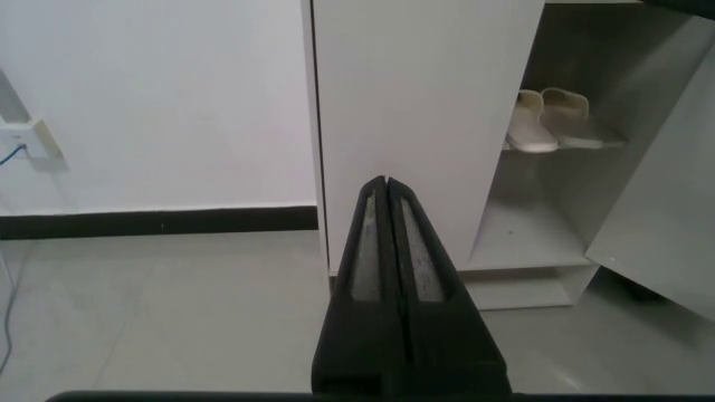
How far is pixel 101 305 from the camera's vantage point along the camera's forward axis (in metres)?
0.793

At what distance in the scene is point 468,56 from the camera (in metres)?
0.417

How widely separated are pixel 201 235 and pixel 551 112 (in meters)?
0.824

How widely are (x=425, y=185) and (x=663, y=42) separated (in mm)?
396

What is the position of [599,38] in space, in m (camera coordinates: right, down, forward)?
(0.437, -0.302, 0.655)

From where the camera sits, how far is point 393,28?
0.390 meters

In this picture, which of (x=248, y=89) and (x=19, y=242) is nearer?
(x=248, y=89)

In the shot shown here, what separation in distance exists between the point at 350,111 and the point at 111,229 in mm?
778

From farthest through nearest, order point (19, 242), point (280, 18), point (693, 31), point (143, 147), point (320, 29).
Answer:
point (19, 242)
point (143, 147)
point (280, 18)
point (693, 31)
point (320, 29)

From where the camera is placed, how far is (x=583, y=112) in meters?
0.631

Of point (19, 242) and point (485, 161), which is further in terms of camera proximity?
point (19, 242)

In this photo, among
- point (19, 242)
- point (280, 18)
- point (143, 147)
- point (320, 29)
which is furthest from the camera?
point (19, 242)

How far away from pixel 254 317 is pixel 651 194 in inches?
29.21

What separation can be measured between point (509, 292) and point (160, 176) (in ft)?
2.673

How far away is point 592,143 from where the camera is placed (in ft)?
1.847

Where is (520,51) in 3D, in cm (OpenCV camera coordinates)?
(18.7, -17.7, 41.9)

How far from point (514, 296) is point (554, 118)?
0.377m

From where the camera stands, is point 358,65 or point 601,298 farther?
point 601,298

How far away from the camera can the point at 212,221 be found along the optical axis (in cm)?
91.0

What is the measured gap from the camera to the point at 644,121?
21.93 inches

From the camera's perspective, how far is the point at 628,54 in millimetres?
587

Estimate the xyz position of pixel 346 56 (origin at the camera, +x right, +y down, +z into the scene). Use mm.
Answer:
(-10, -165, 403)

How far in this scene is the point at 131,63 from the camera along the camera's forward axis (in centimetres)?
67.2
